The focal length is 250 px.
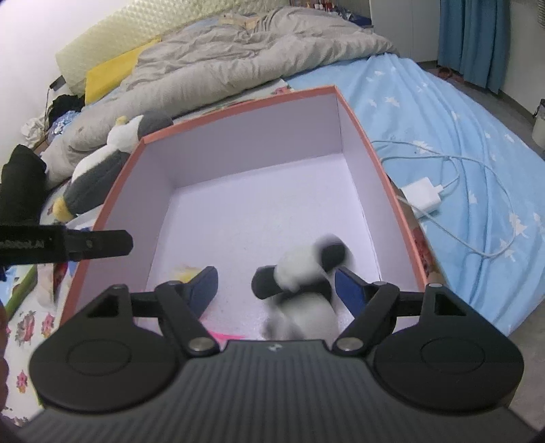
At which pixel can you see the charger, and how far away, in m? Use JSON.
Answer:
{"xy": [420, 194], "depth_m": 0.278}

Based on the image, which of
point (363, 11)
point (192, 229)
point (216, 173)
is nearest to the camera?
point (192, 229)

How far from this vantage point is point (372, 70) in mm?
574

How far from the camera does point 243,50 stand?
0.70m

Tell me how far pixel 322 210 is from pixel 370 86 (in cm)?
38.4

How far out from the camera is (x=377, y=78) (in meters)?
0.54

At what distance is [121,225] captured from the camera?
28.7 centimetres

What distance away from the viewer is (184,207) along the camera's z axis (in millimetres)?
398

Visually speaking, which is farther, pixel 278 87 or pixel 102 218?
pixel 278 87

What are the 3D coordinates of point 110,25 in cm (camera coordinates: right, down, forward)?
(-119.5, -133.5, 114.9)

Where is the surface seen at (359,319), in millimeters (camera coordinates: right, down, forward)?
(24, 32, 67)

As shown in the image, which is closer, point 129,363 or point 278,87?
point 129,363

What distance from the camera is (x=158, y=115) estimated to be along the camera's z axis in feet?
1.53

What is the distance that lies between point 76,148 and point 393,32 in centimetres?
201.4

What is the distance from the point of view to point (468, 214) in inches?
9.85

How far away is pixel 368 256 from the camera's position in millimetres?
269

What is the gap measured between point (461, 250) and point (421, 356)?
0.25 metres

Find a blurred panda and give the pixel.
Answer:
(304,276)

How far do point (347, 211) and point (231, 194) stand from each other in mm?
179
